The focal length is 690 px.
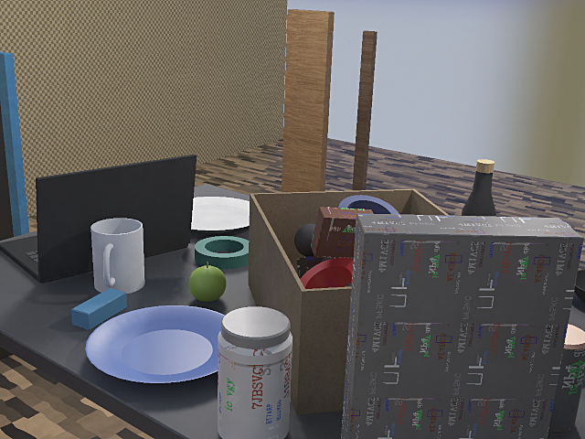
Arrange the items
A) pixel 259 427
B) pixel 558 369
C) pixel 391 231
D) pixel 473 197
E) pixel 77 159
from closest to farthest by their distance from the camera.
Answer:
pixel 391 231, pixel 558 369, pixel 259 427, pixel 473 197, pixel 77 159

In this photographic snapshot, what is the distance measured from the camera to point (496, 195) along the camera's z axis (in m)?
5.016

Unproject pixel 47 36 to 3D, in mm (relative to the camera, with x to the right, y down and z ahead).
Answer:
(-1439, -1078, 4059)

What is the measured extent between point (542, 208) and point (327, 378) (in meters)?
4.234

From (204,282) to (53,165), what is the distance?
3.452 m

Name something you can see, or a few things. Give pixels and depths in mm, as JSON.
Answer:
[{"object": "laptop", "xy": [102, 199], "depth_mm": 1217}]

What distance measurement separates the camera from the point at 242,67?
18.990ft

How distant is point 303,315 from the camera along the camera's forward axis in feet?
2.698

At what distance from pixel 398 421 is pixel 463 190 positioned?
4550 millimetres

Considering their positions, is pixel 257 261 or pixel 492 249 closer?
pixel 492 249

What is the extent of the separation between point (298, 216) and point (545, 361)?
581 millimetres

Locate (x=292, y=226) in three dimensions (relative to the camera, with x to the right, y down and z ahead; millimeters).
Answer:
(1, 12, 1211)

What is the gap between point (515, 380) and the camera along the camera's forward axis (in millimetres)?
709

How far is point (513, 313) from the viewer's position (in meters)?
0.684

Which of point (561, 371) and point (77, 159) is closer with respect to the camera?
point (561, 371)

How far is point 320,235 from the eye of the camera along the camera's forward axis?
101.0cm

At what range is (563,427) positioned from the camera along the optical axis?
845 mm

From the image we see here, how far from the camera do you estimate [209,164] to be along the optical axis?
556.5 centimetres
